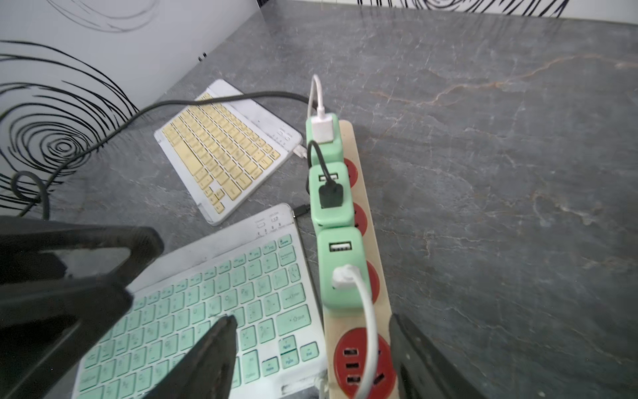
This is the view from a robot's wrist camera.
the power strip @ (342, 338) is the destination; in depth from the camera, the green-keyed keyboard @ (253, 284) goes closer
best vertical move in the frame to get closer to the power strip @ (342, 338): down
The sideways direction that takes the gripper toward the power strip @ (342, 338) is right.
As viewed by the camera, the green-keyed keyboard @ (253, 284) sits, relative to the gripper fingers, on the left.
